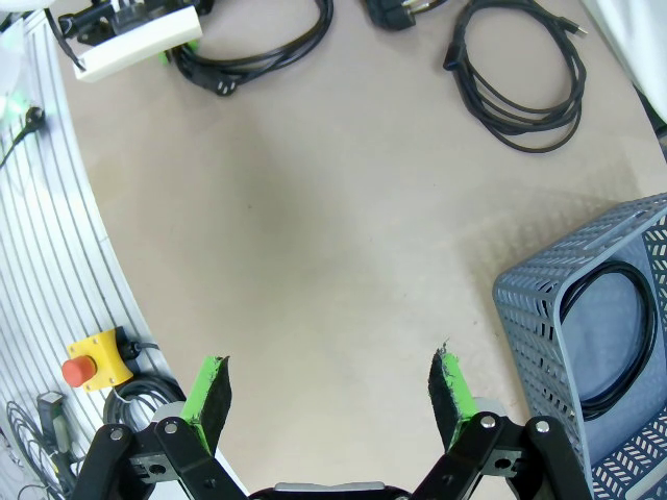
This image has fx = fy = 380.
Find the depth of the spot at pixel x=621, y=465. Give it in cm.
about 29.6 centimeters

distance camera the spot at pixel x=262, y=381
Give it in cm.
about 33.0 centimeters

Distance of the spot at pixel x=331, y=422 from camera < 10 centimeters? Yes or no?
no

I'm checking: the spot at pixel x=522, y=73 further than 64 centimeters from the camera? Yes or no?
no

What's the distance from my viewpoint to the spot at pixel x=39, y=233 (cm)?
about 47.0 centimeters

